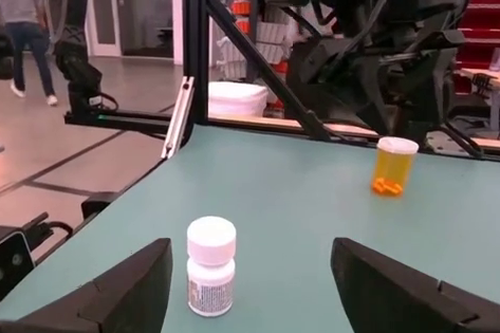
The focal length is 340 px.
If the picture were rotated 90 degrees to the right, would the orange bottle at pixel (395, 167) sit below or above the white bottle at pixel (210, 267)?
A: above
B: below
B
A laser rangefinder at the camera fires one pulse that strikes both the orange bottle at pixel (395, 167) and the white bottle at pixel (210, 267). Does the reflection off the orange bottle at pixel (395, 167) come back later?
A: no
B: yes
B
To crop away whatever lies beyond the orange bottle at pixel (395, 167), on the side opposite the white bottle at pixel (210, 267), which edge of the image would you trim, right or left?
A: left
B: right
B
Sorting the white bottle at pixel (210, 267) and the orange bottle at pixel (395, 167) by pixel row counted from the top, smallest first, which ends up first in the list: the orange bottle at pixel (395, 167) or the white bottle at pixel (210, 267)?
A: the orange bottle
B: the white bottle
A
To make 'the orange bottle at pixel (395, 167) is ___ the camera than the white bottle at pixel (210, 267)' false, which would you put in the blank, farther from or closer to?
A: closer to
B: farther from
A
